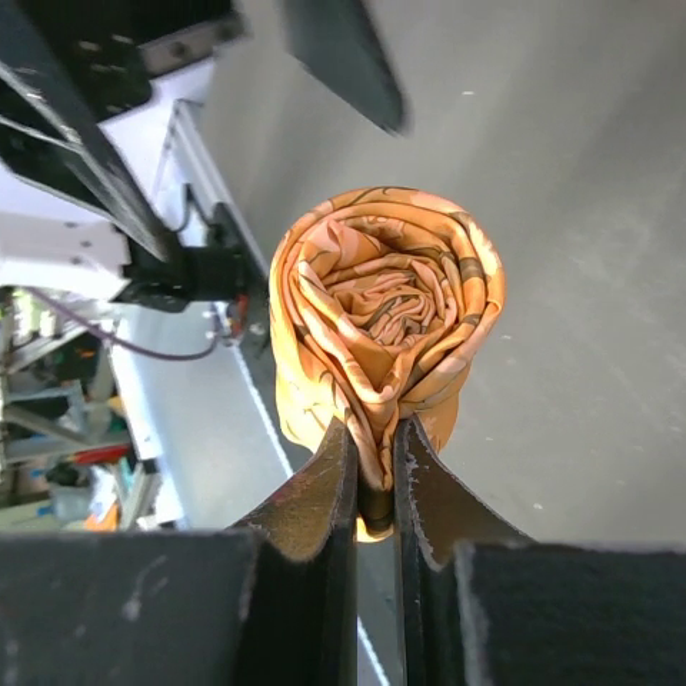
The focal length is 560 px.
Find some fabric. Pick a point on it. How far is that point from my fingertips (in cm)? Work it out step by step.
Where the fingertips would meet: at (381, 424), depth: about 14.9 cm
Fabric: at (388, 277), depth: about 13.9 cm
Ahead = object depth - fingertip depth = 13.9 - 14.9 = -1.0 cm
Right of the fingertips: about 0.2 cm
Down from the fingertips: about -3.7 cm
Total distance = sqrt(ahead^2 + right^2 + down^2) = sqrt((-1.0)^2 + 0.2^2 + (-3.7)^2) = 3.8 cm
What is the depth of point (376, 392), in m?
0.124
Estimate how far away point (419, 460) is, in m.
0.107
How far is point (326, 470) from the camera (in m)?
0.101
